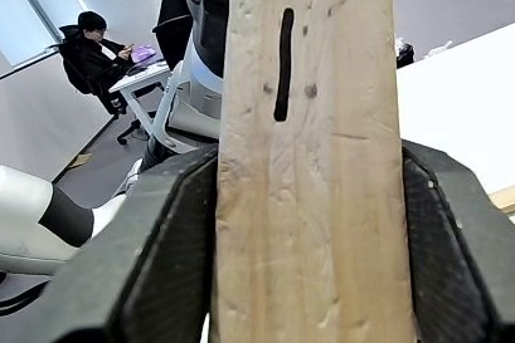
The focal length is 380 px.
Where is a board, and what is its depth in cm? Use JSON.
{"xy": [312, 326], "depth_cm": 7.2}
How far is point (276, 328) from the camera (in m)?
0.073
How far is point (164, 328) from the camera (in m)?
0.061
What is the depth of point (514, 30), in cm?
71.1
